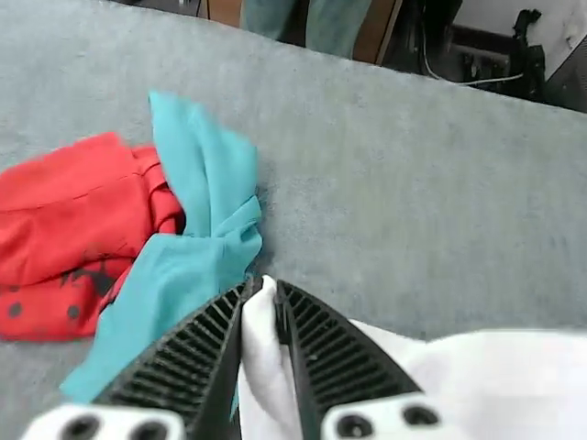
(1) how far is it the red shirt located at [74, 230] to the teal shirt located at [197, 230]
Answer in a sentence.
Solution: distance from the red shirt located at [74, 230] to the teal shirt located at [197, 230] is roughly 0.086 m
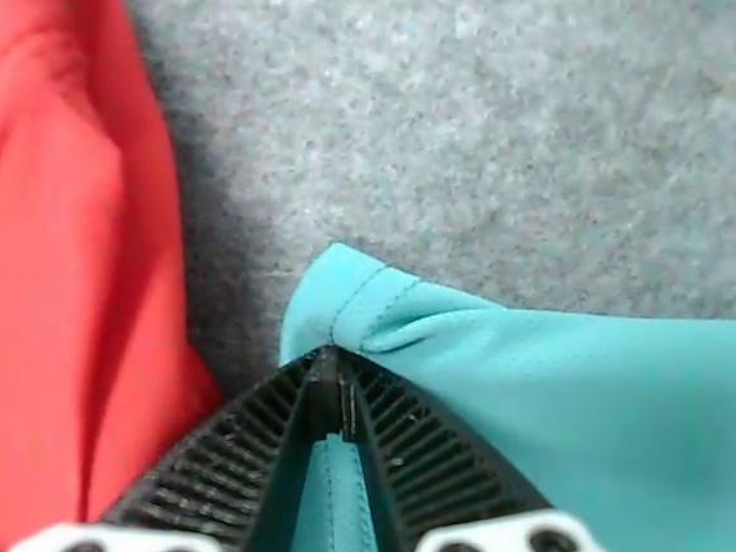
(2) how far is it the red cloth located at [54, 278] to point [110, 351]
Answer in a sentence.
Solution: distance from the red cloth located at [54, 278] to point [110, 351] is roughly 0.015 m
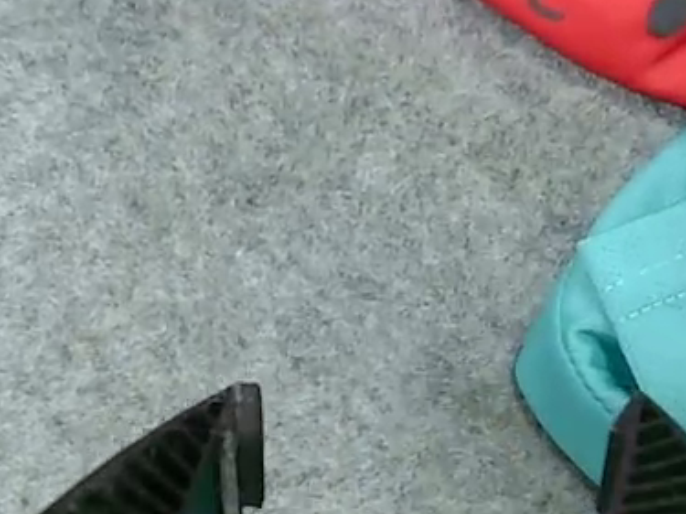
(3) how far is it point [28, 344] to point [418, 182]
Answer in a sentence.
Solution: distance from point [28, 344] to point [418, 182] is roughly 0.098 m
